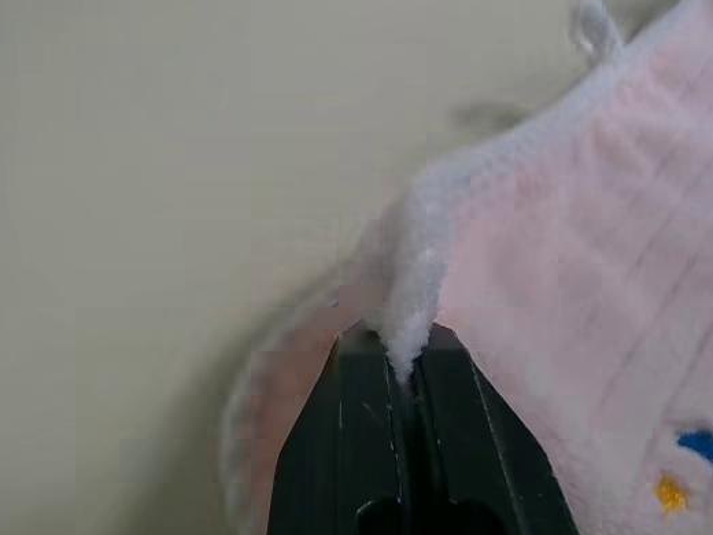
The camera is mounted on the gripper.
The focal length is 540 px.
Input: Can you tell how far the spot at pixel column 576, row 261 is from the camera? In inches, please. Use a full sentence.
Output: From the lens, the spot at pixel column 576, row 261 is about 5.3in away.
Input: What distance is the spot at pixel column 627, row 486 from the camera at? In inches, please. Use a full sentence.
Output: The spot at pixel column 627, row 486 is at a depth of 3.6in.
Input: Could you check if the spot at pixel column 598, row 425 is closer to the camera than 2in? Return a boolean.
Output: false
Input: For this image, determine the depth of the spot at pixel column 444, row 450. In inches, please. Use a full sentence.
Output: In this image, the depth of the spot at pixel column 444, row 450 is roughly 2.5in.
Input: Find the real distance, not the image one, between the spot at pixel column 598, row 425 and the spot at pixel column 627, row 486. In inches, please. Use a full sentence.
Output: A string stretched from the spot at pixel column 598, row 425 to the spot at pixel column 627, row 486 would measure 0.5in.
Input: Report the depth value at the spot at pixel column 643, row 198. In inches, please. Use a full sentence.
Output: Along the camera's viewing axis, the spot at pixel column 643, row 198 is 6.4in out.
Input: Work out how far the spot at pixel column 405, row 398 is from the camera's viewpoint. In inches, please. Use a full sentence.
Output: The depth of the spot at pixel column 405, row 398 is 2.9in.
